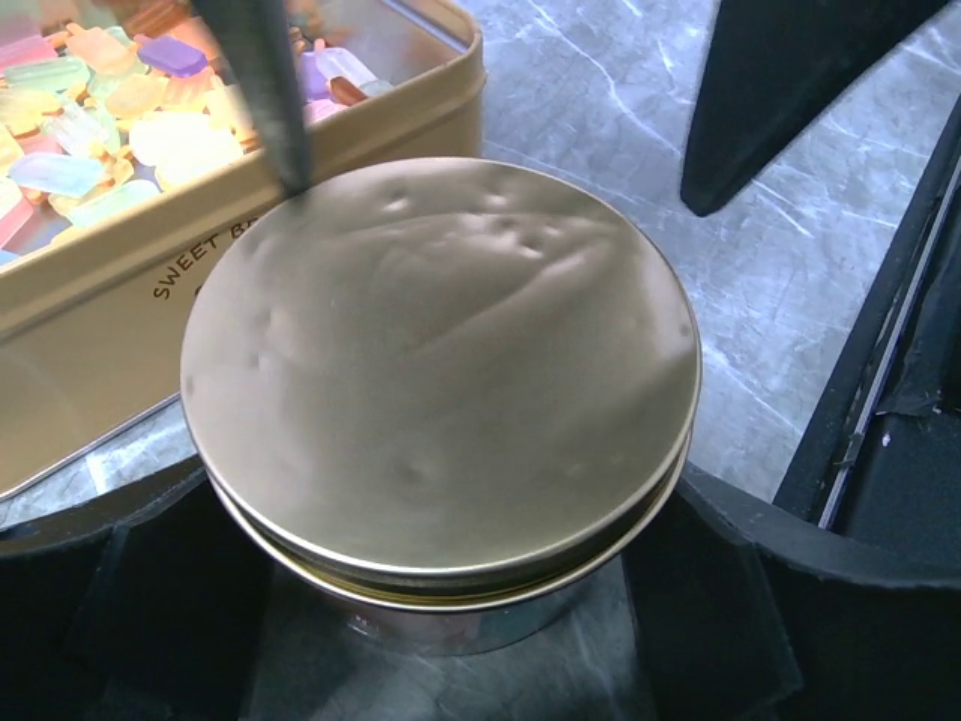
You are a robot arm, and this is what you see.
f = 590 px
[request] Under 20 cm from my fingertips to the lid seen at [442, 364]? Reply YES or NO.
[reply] YES
